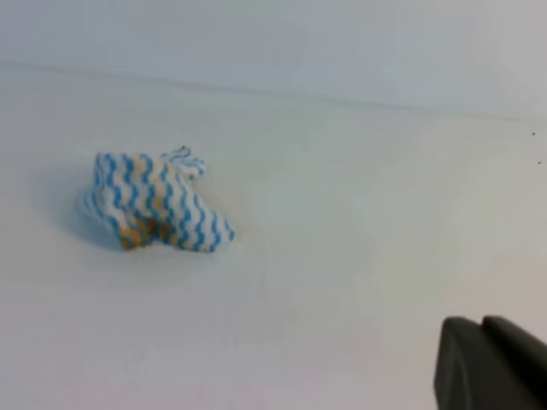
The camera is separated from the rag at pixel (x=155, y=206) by 16.9 in.
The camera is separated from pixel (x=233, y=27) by 23.7 in.
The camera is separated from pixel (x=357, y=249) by 18.4 in.
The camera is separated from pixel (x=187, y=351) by 15.2 in.
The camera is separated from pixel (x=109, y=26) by 24.6 in.
